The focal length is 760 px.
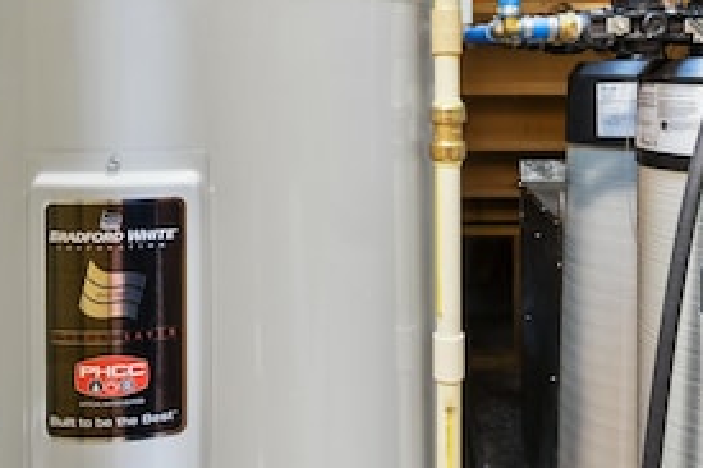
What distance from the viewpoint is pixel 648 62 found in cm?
96

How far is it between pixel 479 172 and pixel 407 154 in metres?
2.08

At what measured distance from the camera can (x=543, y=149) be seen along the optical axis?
2493 mm

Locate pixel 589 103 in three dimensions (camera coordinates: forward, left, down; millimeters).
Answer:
(1113, -363, -199)

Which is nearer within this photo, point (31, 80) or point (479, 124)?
point (31, 80)

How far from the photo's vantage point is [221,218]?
643 millimetres

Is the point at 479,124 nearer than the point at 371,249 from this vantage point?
No

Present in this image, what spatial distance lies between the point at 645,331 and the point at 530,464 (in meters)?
1.01

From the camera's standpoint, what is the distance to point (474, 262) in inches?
136

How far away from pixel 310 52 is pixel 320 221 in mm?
149

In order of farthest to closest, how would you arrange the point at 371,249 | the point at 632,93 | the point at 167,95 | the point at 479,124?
the point at 479,124, the point at 632,93, the point at 371,249, the point at 167,95

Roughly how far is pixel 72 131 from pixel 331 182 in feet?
0.71

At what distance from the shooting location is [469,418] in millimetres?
2291

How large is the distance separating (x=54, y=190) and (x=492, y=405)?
2283mm

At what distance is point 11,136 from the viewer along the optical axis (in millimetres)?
624

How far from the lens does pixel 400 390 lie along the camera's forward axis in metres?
0.79

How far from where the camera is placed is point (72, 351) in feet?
2.09

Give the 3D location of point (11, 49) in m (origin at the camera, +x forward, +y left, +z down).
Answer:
(0.61, 0.27, -0.15)

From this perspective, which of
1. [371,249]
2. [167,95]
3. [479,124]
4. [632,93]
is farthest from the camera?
[479,124]

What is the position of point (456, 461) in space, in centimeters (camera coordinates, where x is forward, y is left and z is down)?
(85, -12, 24)

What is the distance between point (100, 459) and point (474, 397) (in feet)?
7.30

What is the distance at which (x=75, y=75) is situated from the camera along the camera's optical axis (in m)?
0.61

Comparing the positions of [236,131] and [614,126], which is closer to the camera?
[236,131]
